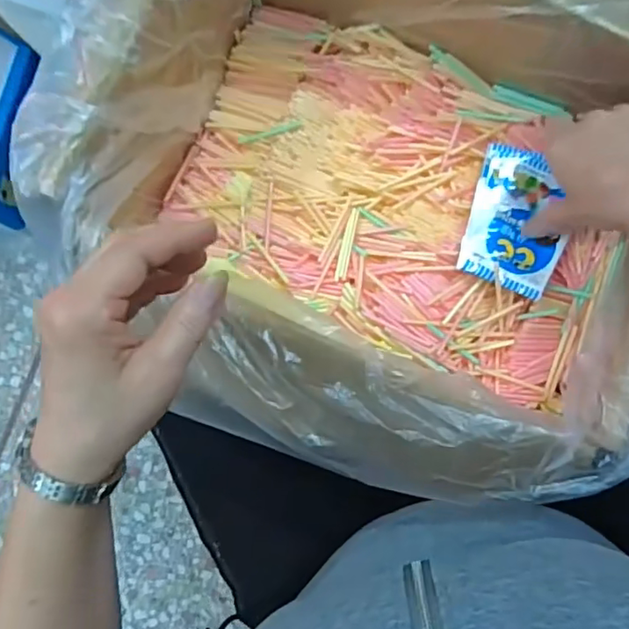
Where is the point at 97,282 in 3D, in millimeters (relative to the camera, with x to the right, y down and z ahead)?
(-95, -11, 270)

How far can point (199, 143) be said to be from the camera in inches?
22.11

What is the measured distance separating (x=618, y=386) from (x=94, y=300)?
0.32 meters

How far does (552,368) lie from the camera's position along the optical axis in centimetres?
45.6

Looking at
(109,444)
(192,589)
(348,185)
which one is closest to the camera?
(109,444)

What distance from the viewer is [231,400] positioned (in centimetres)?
39.3

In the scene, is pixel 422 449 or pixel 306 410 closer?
pixel 422 449

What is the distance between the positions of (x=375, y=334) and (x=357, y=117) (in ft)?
0.65

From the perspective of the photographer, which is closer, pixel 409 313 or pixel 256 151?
pixel 409 313

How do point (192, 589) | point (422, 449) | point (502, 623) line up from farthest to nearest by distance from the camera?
1. point (192, 589)
2. point (422, 449)
3. point (502, 623)

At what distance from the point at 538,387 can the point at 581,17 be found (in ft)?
0.88

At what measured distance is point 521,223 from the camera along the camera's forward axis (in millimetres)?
465

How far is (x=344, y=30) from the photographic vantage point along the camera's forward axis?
52.6 centimetres

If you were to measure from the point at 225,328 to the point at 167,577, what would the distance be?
2.847 ft

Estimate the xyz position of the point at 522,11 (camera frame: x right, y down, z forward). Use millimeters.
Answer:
(148, -207, 414)

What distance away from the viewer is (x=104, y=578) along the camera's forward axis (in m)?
0.33

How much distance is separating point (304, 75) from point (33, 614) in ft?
1.54

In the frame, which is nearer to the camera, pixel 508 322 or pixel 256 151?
pixel 508 322

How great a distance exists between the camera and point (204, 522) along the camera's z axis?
55.4cm

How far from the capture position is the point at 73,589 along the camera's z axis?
297 mm

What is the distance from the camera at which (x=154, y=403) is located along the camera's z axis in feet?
0.93

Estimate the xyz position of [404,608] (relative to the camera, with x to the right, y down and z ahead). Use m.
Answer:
(0.040, 0.130, 0.233)

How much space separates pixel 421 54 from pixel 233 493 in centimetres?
42.9
